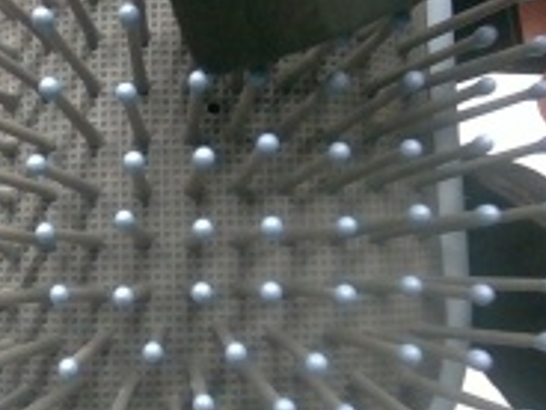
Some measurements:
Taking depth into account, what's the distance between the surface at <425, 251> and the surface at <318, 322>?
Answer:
about 1.8cm
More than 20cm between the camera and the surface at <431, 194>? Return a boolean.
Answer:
false
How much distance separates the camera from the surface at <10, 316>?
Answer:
about 8.2cm
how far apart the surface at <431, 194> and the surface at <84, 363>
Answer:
about 5.1cm
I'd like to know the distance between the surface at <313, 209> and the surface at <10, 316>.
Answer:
about 4.3cm
